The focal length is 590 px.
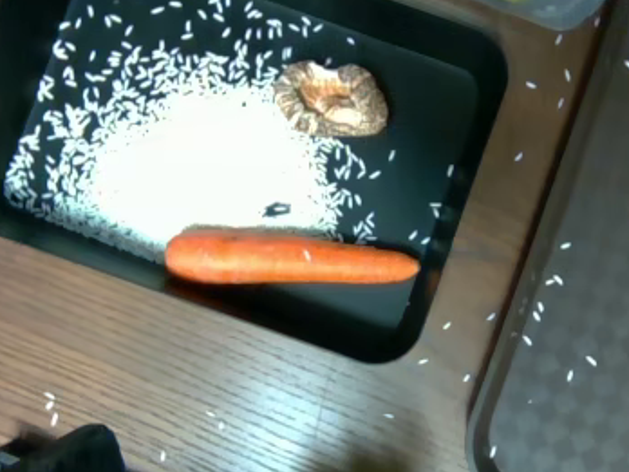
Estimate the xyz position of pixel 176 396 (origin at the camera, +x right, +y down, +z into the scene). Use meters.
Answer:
(-0.079, 0.094, 0.356)

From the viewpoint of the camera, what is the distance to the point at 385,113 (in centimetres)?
33.9

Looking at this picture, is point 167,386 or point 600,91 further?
point 167,386

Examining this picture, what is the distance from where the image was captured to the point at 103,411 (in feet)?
1.189

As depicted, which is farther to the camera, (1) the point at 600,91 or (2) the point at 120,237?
(2) the point at 120,237

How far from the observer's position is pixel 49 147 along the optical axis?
0.373 meters

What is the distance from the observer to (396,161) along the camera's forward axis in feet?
1.126

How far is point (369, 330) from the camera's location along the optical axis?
34.2 centimetres

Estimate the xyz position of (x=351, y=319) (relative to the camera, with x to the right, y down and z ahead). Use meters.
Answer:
(0.023, 0.049, 0.343)

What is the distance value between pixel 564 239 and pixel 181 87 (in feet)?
0.797

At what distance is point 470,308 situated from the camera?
13.14 inches

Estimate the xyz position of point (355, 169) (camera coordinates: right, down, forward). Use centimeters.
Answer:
(2.5, -3.9, 34.6)

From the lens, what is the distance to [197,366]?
355 mm

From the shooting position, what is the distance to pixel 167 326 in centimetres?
35.9

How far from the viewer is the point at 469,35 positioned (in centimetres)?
33.9

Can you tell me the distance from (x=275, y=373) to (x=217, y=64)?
18.5 cm

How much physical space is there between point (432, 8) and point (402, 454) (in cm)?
26.4

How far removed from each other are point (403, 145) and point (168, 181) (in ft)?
0.458

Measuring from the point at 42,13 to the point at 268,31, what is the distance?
13.1 cm

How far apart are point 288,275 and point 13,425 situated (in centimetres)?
18.9
